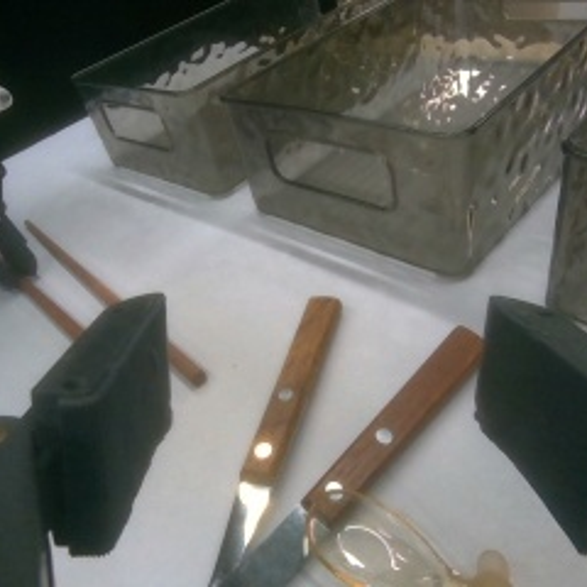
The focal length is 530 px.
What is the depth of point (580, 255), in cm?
19.7
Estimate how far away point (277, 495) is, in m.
0.194
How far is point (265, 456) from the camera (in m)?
0.194
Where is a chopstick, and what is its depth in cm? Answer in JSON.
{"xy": [184, 365], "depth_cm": 24.9}
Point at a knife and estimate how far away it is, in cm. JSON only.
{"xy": [451, 365], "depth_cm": 20.7}
